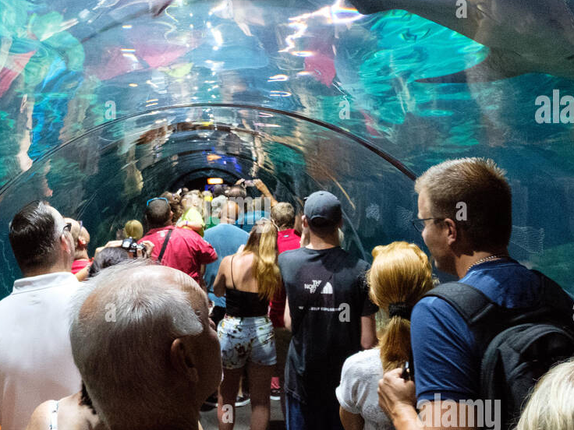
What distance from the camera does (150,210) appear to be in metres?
5.37

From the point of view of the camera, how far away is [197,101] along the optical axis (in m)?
7.71

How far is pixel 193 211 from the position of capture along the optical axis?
23.5 feet

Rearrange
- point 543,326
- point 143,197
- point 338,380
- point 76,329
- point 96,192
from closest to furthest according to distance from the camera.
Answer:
point 76,329 < point 543,326 < point 338,380 < point 96,192 < point 143,197

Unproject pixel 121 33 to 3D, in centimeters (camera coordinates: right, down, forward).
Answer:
(-147, -159, 466)

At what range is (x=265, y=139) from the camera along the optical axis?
10.3 m

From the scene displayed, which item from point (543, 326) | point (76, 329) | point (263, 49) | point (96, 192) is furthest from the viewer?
point (96, 192)

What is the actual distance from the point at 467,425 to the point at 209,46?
467 cm

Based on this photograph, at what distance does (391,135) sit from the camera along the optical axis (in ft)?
21.6

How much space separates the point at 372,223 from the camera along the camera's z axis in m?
8.50

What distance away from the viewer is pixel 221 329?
15.2ft

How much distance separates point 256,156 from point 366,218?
489 centimetres

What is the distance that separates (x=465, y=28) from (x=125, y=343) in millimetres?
3890

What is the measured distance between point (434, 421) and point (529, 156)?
12.5 feet

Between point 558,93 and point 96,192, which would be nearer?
point 558,93

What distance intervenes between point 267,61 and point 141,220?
9.79 meters

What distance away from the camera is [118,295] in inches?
50.5

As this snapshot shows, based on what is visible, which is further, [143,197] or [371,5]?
[143,197]

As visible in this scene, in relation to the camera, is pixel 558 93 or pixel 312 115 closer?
pixel 558 93

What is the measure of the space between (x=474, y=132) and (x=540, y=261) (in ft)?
4.52

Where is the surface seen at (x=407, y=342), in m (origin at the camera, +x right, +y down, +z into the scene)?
(0.51, 0.56, 2.35)

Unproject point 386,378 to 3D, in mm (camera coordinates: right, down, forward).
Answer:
(392, 662, 2160)

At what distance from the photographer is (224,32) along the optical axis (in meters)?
5.18
